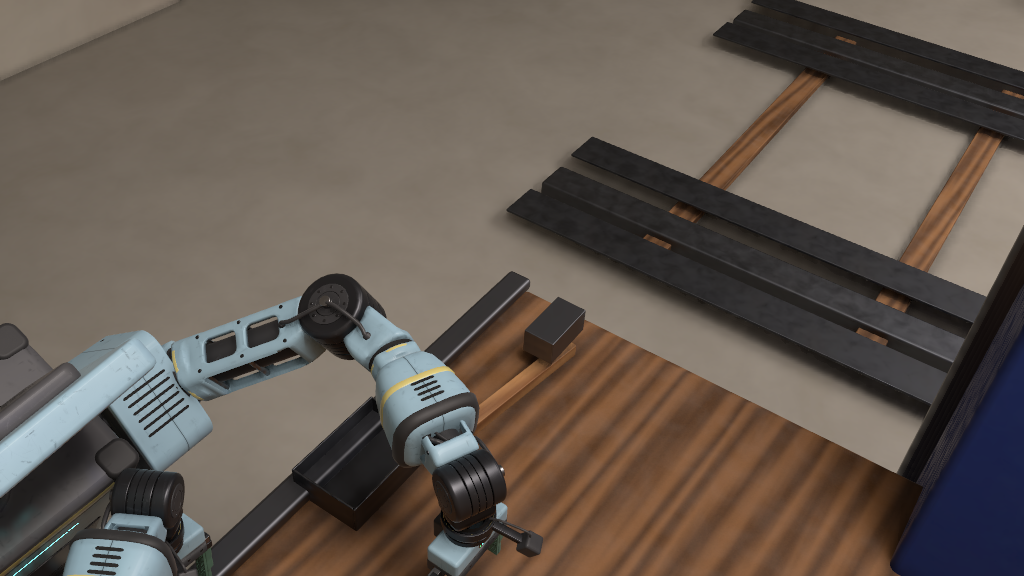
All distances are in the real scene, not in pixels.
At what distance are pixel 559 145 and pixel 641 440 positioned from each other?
7.927ft

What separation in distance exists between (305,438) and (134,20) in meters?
2.663

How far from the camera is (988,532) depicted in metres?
1.331

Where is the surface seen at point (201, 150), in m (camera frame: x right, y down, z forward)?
(-1.196, -0.529, 3.756)

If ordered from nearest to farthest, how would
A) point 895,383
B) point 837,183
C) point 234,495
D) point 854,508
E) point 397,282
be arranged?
point 854,508 → point 234,495 → point 895,383 → point 397,282 → point 837,183

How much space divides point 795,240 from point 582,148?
88.7 centimetres

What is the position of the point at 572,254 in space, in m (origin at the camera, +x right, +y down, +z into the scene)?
(0.211, -0.117, 3.408)

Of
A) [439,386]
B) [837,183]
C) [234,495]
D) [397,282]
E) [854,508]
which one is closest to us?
[439,386]

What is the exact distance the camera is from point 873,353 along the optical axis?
3017 millimetres

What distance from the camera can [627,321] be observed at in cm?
317.0

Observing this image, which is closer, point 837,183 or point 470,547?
point 470,547

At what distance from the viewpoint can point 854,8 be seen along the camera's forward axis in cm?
498.2

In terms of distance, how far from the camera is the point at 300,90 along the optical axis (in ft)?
13.508

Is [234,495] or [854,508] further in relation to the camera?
[234,495]

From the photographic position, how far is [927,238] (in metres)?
3.525

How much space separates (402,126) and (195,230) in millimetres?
974

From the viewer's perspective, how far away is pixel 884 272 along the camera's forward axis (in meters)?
3.311

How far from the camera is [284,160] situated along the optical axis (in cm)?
373.6

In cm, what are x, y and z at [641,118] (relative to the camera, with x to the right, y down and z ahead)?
(54.3, -71.1, 409.3)

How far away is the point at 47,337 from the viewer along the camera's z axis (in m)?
2.983

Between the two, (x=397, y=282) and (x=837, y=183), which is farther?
(x=837, y=183)

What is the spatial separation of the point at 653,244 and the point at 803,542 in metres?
1.929

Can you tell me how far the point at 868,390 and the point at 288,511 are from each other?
2092 millimetres
